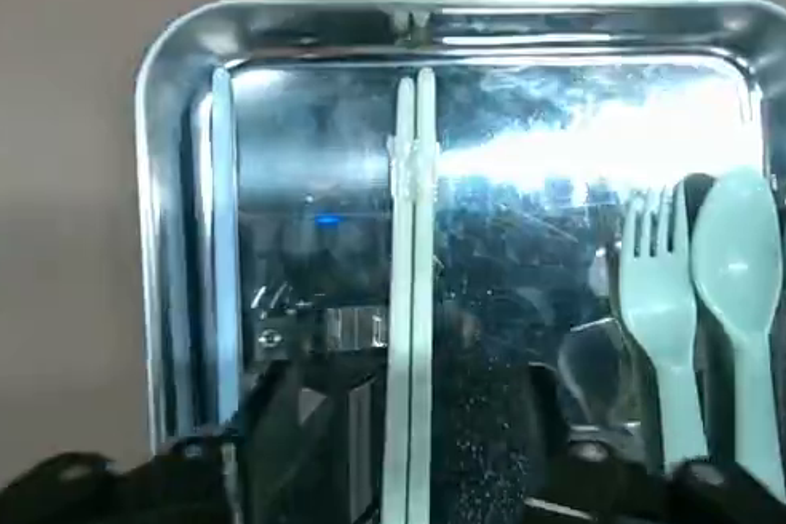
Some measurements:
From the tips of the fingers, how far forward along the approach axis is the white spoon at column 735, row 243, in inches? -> 2.0 inches.
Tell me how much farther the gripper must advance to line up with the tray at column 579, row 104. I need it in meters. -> 0.054 meters.
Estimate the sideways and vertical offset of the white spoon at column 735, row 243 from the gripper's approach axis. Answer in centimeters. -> Right: 10.2 centimeters, up: 2.7 centimeters.
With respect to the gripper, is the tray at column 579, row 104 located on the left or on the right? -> Right.
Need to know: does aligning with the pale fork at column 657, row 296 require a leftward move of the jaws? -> No.
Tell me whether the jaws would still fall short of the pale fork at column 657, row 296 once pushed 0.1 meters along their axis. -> No.
